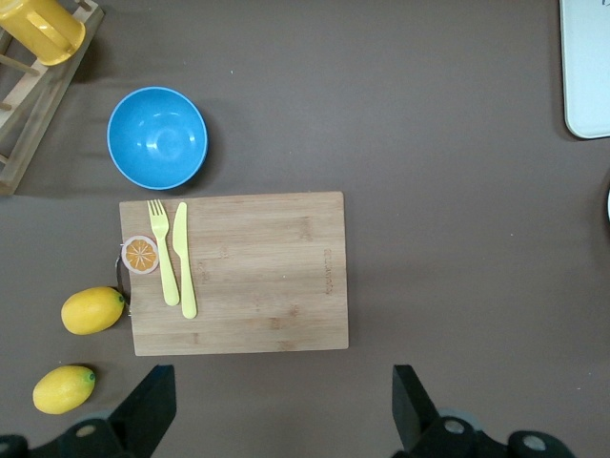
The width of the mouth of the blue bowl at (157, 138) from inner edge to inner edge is 12 cm.
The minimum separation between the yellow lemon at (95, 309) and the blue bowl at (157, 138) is 16 cm.
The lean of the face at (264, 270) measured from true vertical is 90°.
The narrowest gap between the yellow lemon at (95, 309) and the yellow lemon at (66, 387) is 6 cm.
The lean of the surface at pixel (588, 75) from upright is 90°.
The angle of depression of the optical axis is 85°.
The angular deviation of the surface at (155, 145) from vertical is 76°.
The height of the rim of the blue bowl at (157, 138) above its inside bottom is 4 cm.
